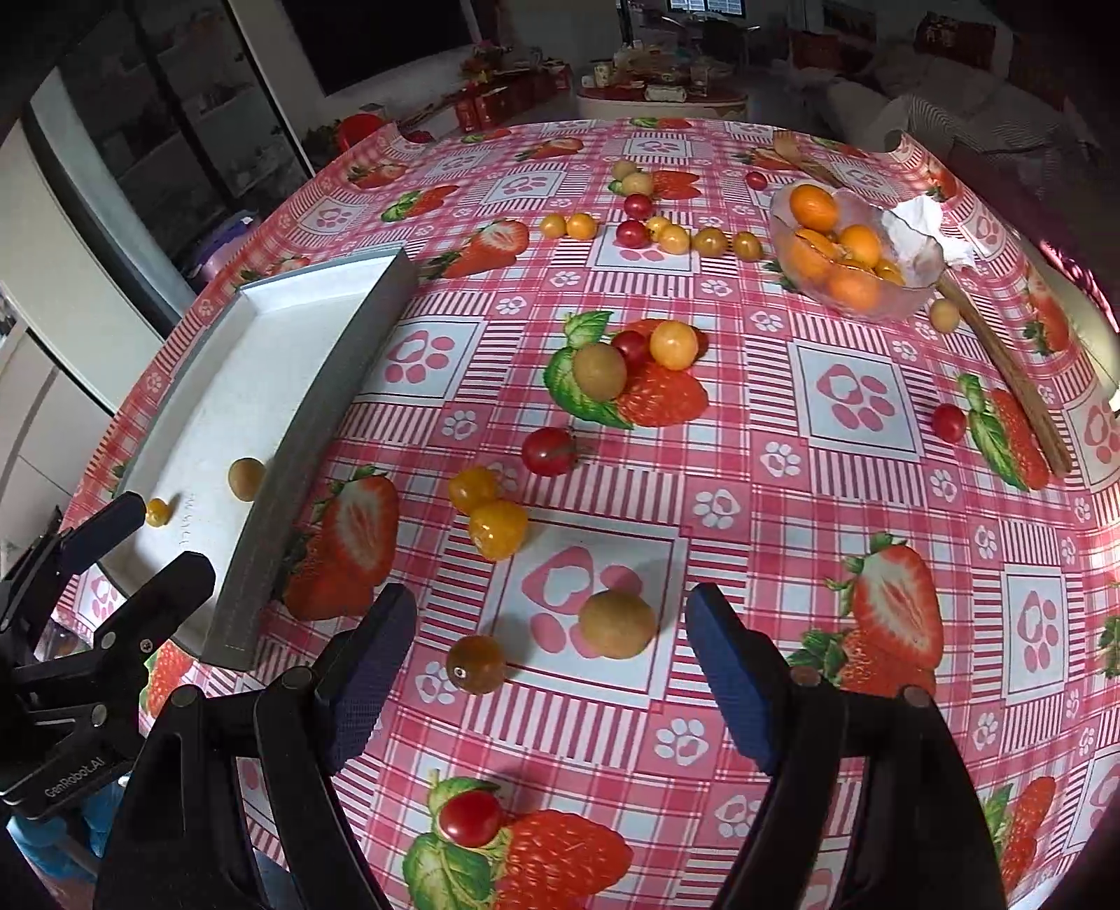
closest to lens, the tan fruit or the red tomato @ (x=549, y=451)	The tan fruit.
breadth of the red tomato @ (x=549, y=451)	2.4 cm.
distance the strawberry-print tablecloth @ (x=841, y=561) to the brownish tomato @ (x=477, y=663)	15.0 cm.
